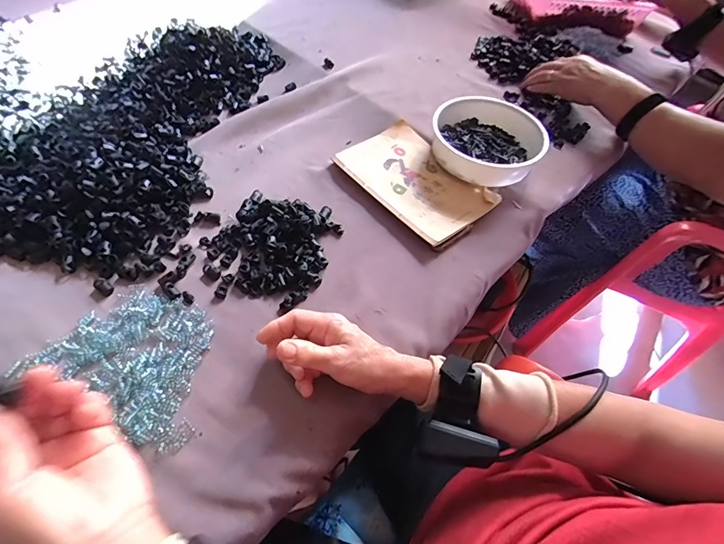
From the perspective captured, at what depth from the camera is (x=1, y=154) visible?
49.6 centimetres

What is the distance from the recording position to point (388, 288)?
45.7 cm

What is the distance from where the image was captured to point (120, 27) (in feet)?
2.383

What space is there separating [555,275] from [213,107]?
2.501 ft

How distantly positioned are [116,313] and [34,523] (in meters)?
0.249

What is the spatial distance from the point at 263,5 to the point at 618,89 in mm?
697

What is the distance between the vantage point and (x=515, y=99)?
2.332 ft

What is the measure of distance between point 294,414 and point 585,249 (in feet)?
2.275

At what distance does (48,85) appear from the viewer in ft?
1.995

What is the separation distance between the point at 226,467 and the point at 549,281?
0.776 meters

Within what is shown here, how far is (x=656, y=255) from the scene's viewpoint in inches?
26.98

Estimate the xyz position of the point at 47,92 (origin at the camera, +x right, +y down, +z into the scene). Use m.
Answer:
(-0.483, -0.275, 0.585)

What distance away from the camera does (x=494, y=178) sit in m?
0.540

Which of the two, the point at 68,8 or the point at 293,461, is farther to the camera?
the point at 68,8

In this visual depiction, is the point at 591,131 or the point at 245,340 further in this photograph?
the point at 591,131

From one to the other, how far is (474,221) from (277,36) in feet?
1.792

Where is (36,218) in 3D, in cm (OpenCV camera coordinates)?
(-37.2, -6.1, 43.5)

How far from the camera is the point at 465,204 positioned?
535 millimetres

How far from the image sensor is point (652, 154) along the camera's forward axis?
0.565m

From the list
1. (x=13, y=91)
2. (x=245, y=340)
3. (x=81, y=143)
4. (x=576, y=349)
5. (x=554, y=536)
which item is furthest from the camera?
(x=576, y=349)

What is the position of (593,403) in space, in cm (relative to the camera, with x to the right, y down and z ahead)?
(20.1, 11.4, 33.3)

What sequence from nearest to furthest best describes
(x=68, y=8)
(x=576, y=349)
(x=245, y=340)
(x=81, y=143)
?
(x=245, y=340), (x=81, y=143), (x=68, y=8), (x=576, y=349)

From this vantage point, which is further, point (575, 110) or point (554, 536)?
point (575, 110)
